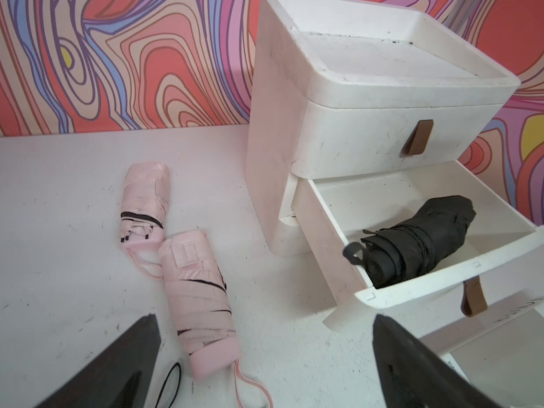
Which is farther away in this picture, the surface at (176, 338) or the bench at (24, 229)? The bench at (24, 229) is further.
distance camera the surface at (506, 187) Roughly 0.606 m.
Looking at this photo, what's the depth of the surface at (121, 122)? Depth: 0.522 m.
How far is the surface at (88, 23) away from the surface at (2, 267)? Close to 0.402 m.
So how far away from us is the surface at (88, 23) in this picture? 0.399 m from the camera.
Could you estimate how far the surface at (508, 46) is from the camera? I'd say 0.559 m.
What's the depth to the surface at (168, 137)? That's 0.512 m.
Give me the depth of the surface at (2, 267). Looks like 0.283 m.
